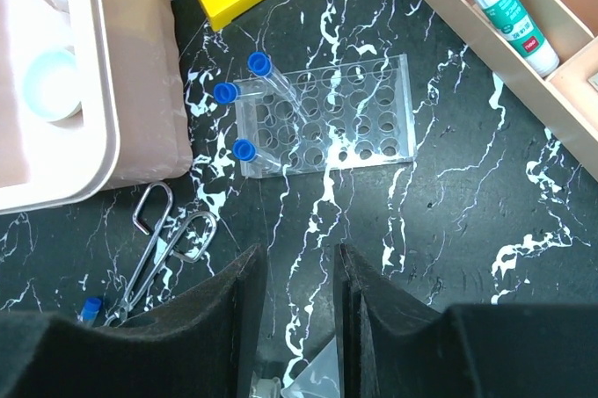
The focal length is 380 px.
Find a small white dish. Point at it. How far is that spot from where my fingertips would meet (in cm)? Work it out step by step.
Where the fingertips would meet: pixel (298, 250), depth ≈ 14.9 cm
Small white dish: pixel (51, 84), depth ≈ 33.9 cm
Ahead = object depth − fingertip depth = 33.9 − 14.9 = 19.0 cm
Right of the fingertips ≈ -23.3 cm
Down from the fingertips ≈ -12.7 cm
Total distance = √(ahead² + right² + down²) = √(19.0² + (-23.3)² + (-12.7)²) = 32.6 cm
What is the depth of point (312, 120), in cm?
31.6
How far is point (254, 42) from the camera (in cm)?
32.6
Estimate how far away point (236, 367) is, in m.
0.104
